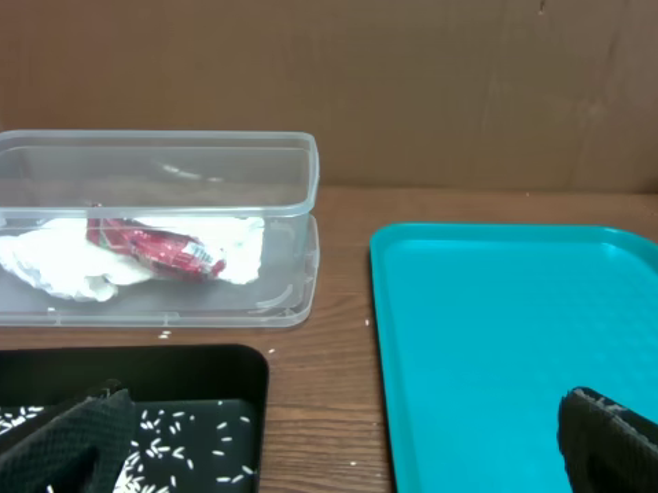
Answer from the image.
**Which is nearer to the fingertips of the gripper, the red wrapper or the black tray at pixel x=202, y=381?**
the black tray

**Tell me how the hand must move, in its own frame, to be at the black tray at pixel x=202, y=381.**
left: 3.7 inches, down: 5.2 inches and forward: 5.9 inches

